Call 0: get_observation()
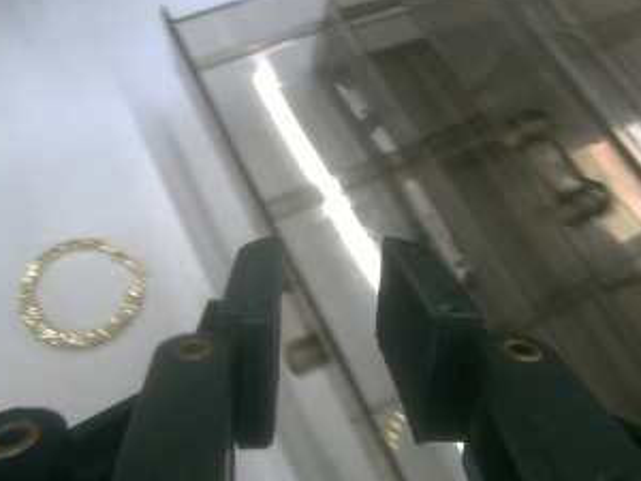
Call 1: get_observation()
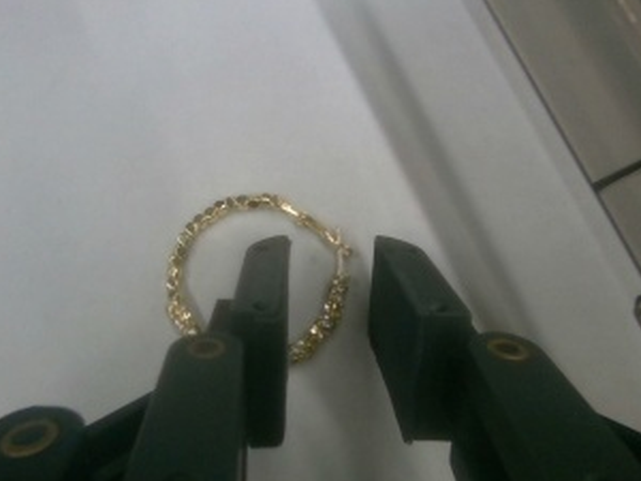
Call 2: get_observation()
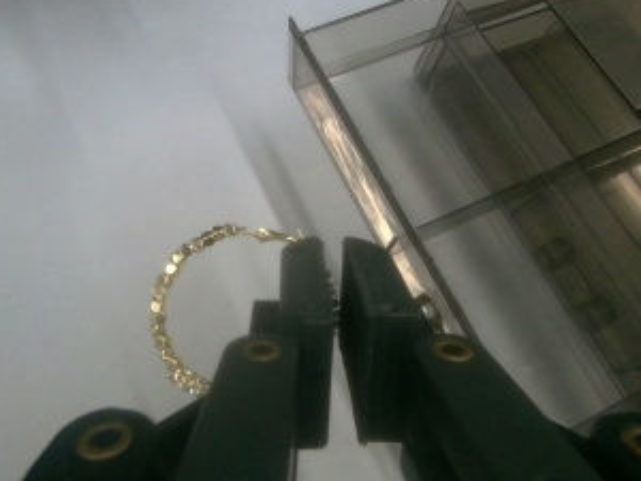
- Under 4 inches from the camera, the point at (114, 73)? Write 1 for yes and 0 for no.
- 0
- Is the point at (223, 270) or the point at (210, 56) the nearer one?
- The point at (223, 270).
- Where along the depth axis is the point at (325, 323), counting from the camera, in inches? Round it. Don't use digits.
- Three inches.
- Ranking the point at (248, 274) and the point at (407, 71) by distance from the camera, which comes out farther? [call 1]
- The point at (407, 71).
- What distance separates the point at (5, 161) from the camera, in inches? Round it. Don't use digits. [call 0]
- Seven inches.
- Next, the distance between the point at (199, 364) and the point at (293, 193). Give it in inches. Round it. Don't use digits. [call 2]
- Three inches.
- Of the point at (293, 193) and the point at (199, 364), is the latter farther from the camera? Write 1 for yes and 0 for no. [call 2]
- 0
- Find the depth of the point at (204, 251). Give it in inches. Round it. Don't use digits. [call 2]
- Seven inches.
